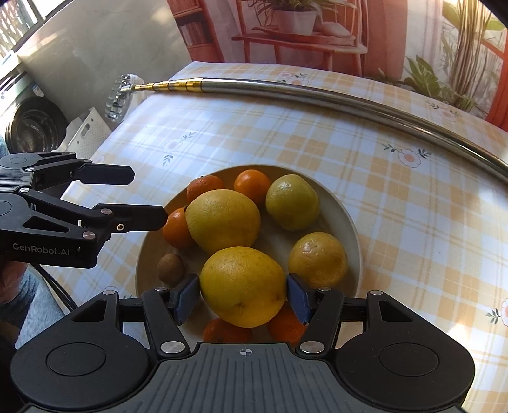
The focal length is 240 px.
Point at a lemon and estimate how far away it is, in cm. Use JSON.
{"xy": [242, 284], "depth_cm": 11.9}
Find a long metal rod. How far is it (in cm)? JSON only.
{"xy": [420, 128], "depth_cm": 21.8}
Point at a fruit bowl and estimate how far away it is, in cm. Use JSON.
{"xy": [276, 241], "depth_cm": 21.4}
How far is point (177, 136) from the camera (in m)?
0.342
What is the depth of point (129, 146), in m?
0.366
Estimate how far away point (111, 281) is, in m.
0.240
